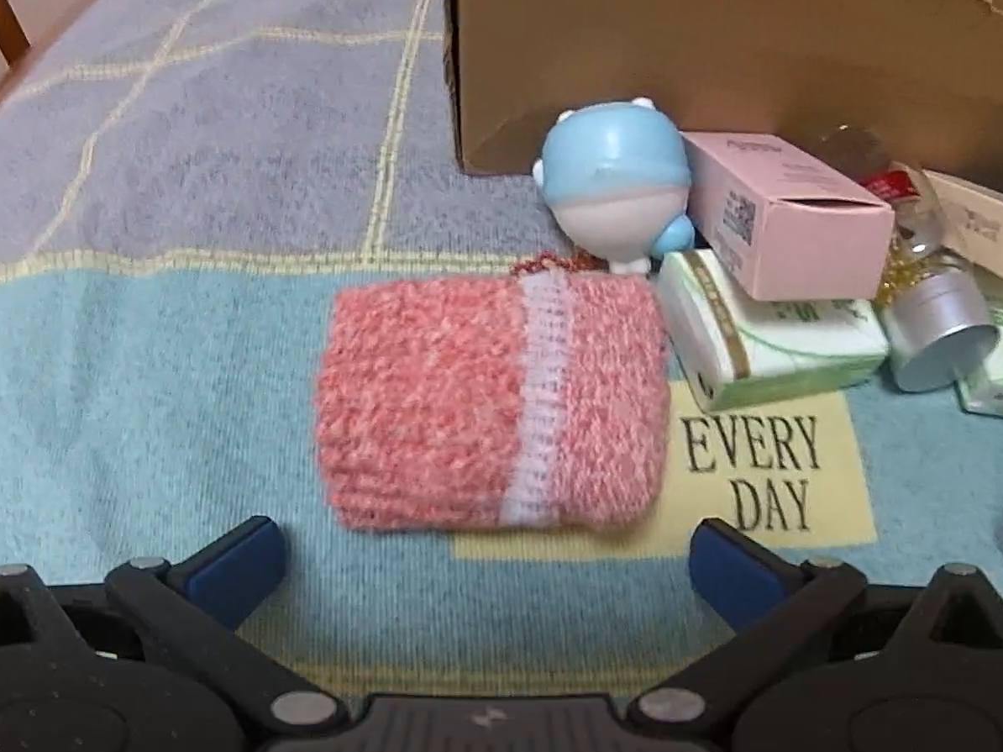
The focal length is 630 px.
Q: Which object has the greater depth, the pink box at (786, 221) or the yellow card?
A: the yellow card
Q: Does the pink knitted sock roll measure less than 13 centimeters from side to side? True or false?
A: true
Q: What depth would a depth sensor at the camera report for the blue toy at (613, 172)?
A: roughly 16.4 centimeters
